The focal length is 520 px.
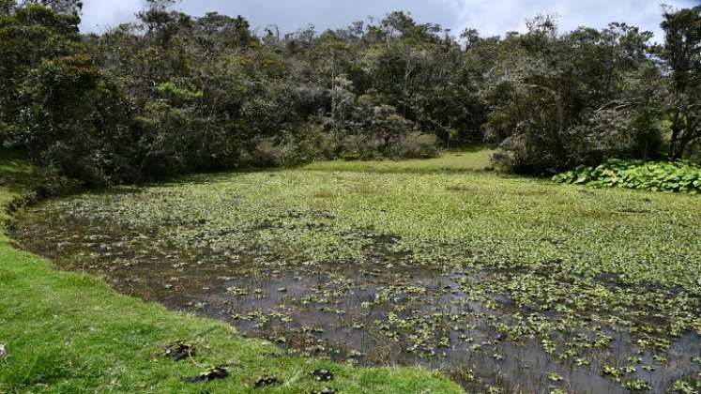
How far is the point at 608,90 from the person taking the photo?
2277cm

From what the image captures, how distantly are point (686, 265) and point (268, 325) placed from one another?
7.83 metres

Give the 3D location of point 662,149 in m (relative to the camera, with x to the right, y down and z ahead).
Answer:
(13.33, -2.03, 22.14)

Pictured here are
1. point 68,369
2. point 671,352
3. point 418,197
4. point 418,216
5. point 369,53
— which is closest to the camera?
point 68,369

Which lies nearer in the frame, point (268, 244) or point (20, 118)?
point (268, 244)

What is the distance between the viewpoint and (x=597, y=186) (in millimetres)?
20031

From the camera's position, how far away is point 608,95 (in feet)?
74.4

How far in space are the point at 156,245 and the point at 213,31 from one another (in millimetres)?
36215

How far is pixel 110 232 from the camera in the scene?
1277 cm

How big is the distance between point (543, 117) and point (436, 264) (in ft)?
52.4

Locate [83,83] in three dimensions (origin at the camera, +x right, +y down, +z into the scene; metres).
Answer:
(-9.66, -4.13, 18.77)

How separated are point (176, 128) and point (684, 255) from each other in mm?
19992

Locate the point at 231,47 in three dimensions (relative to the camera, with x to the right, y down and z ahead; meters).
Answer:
(-8.99, -11.29, 39.03)

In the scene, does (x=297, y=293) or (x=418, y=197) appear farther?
(x=418, y=197)

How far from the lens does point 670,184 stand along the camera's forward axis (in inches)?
720

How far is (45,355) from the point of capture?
5.44 meters

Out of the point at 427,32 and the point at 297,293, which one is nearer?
the point at 297,293

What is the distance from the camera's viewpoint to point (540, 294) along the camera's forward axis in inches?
330

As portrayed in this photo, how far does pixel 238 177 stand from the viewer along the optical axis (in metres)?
23.6

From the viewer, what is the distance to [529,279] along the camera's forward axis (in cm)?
910

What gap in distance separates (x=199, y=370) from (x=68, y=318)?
2.29 metres

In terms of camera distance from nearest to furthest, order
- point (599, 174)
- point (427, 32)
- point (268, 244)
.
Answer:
point (268, 244) < point (599, 174) < point (427, 32)

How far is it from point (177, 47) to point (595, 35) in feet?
68.2
